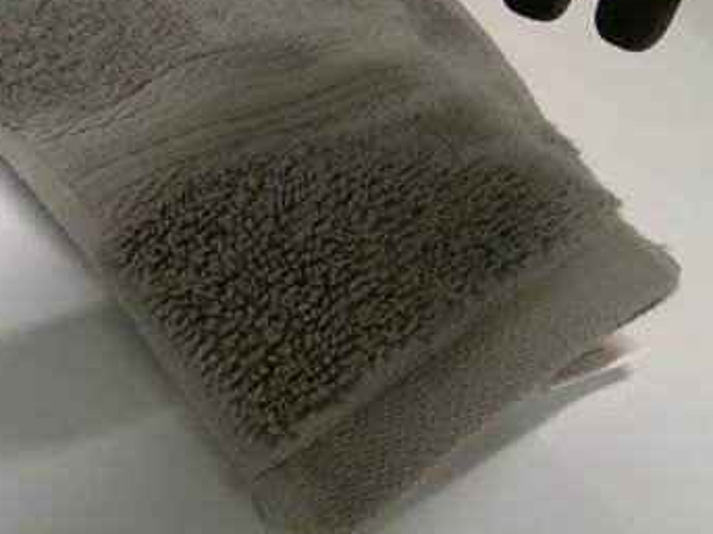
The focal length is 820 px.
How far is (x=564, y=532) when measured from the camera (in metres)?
0.191

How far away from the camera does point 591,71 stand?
39.8 centimetres

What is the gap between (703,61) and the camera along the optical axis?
486 millimetres

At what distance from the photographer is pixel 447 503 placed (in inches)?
7.20

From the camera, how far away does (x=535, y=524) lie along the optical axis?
0.621ft

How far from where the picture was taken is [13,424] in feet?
0.494
